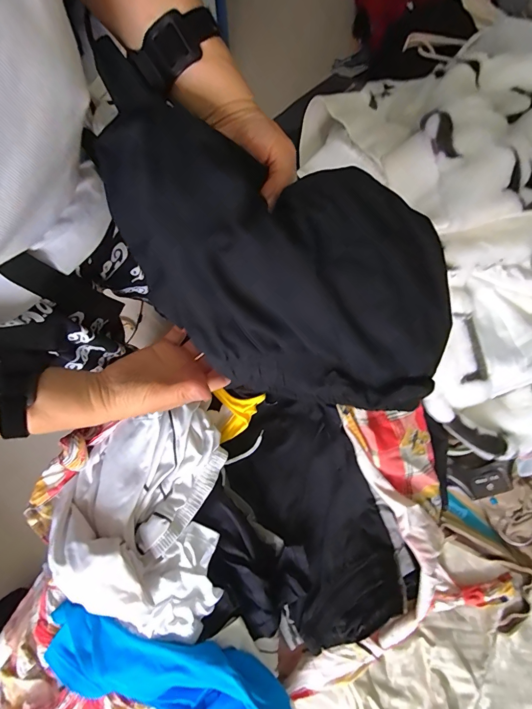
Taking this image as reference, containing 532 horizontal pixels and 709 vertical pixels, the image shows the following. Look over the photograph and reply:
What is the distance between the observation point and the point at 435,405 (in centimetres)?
56.9

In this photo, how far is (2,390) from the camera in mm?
304

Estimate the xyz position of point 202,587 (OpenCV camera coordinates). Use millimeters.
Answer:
(-93, 340, 525)

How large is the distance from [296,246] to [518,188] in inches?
16.15

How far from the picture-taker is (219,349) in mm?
290

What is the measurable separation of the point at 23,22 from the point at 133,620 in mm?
641

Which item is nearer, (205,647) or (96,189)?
(96,189)

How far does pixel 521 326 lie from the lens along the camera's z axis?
1.785 feet

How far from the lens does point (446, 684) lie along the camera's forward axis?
612mm

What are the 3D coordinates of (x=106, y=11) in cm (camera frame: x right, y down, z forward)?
(-12.7, -27.3, 28.8)

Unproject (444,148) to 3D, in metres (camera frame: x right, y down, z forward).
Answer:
(0.236, -0.272, 0.476)

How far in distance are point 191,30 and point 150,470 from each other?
1.701ft

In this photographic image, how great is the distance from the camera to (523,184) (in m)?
0.47

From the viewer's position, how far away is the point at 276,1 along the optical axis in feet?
5.61

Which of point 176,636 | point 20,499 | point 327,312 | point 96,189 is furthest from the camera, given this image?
point 20,499

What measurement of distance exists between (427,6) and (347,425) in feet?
5.19

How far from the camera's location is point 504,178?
1.506 ft

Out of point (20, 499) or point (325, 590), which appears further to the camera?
point (20, 499)

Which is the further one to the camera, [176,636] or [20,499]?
[20,499]

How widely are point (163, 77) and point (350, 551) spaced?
661mm

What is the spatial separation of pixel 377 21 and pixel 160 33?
63.98 inches

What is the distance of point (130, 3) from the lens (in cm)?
27.6

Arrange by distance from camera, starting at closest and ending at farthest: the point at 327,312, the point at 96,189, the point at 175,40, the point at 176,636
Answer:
the point at 327,312 → the point at 175,40 → the point at 96,189 → the point at 176,636
